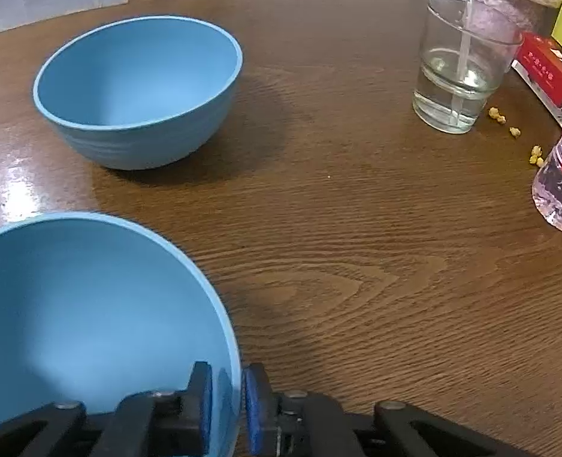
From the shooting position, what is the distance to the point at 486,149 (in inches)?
14.84

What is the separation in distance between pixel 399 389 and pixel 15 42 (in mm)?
555

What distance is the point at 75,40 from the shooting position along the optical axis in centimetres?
30.9

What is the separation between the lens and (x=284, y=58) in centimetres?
43.1

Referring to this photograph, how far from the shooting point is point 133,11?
19.30 inches

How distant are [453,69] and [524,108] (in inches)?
6.41

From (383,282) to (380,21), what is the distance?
0.374 m

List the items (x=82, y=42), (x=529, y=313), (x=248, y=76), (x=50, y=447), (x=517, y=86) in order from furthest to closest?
(x=517, y=86), (x=248, y=76), (x=82, y=42), (x=529, y=313), (x=50, y=447)

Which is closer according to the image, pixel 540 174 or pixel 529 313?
pixel 529 313

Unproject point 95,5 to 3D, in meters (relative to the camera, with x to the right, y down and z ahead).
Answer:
(-0.985, -1.271, 2.106)

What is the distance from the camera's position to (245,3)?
50.9 cm

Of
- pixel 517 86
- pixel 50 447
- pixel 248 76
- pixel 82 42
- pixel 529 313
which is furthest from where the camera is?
pixel 517 86

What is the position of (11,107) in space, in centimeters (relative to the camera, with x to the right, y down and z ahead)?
(-26.0, -12.5, 36.9)

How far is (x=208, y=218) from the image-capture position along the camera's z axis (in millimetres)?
301

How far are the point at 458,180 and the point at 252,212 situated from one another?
0.571 ft

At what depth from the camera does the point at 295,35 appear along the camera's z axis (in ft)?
1.526

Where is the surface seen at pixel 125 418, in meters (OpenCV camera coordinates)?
(-0.030, 0.037, 0.079)

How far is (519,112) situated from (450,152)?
13.9 cm

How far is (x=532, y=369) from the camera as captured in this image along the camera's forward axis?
0.827ft

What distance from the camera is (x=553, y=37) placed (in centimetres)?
44.4

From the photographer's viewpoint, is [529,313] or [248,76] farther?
[248,76]

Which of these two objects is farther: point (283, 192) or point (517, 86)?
point (517, 86)

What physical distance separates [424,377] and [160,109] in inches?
11.28
